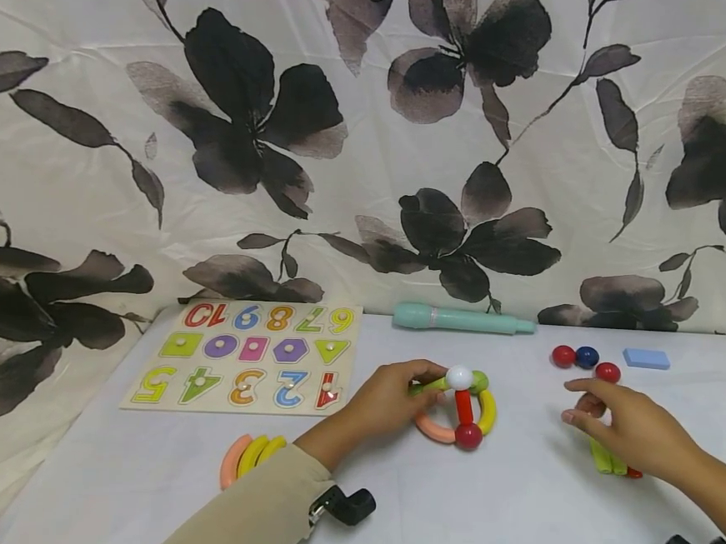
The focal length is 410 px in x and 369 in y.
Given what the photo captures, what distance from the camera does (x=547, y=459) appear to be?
1.615 feet

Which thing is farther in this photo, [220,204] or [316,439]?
[220,204]

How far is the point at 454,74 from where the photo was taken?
40.6 centimetres

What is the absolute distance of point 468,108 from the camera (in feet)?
1.399

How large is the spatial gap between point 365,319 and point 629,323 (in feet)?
1.486

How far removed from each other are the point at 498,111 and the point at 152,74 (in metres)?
0.374

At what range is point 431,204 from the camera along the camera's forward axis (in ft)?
1.703

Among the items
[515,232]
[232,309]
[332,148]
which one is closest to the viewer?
[332,148]

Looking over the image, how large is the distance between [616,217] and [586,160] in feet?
0.355

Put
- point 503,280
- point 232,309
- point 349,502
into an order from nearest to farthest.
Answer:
point 349,502, point 503,280, point 232,309

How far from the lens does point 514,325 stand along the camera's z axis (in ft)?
2.097

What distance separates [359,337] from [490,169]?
35.5 centimetres

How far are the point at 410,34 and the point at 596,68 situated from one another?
182 mm

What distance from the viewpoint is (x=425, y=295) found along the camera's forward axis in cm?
65.4

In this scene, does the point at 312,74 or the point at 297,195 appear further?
the point at 297,195

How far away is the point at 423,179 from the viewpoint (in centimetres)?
49.4

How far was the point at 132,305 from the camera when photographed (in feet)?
2.260

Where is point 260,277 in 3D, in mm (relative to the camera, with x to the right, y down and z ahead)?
(-164, 9, 694)

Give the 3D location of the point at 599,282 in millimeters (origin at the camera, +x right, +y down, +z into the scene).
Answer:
(359, 19, 576)

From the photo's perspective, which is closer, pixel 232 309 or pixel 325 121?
pixel 325 121

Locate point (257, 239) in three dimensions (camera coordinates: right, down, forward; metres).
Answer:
(-0.158, -0.056, 0.641)

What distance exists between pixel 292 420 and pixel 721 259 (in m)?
0.681

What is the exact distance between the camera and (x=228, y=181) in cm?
56.1
